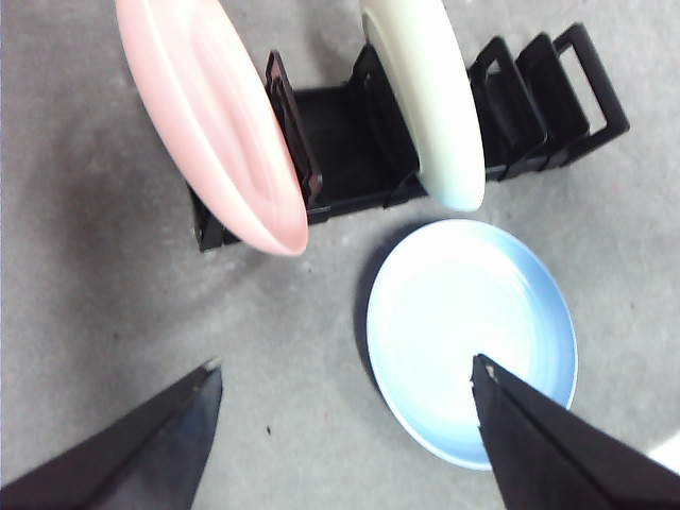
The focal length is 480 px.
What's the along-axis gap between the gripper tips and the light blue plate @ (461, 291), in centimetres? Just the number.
29.2
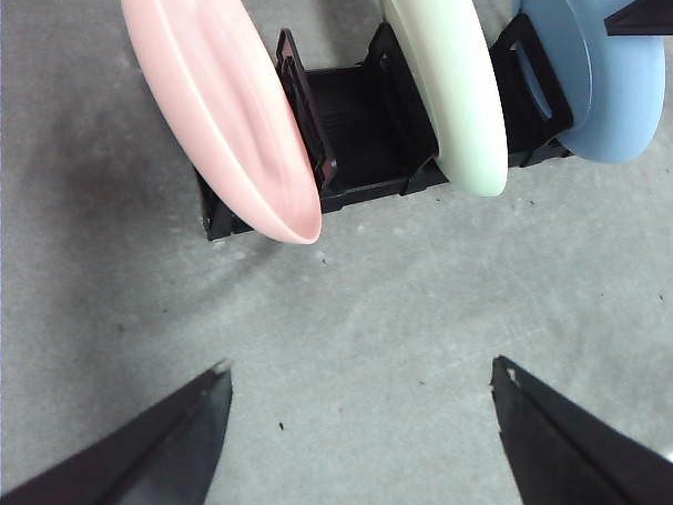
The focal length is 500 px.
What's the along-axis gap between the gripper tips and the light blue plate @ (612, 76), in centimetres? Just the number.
27.0
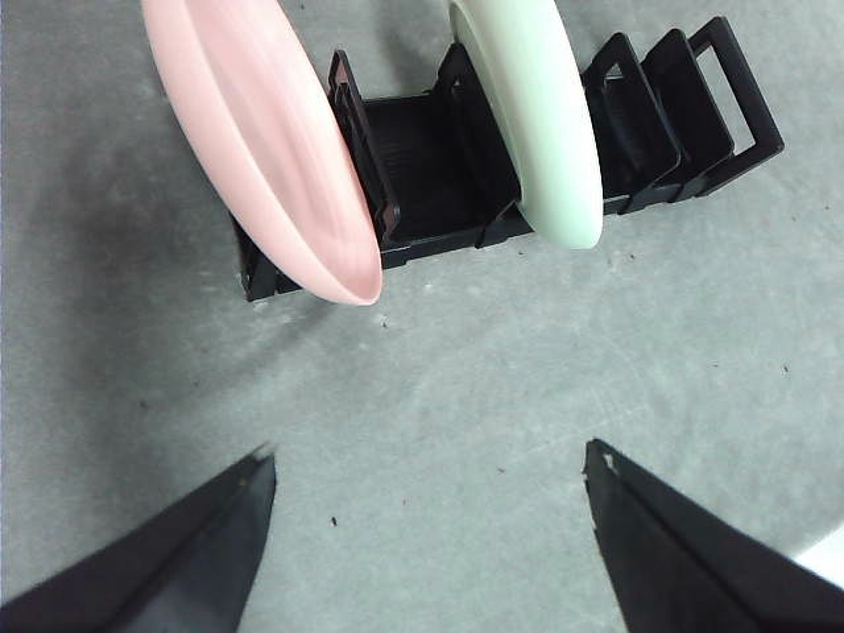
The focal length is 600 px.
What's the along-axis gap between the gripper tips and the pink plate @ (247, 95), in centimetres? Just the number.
21.6
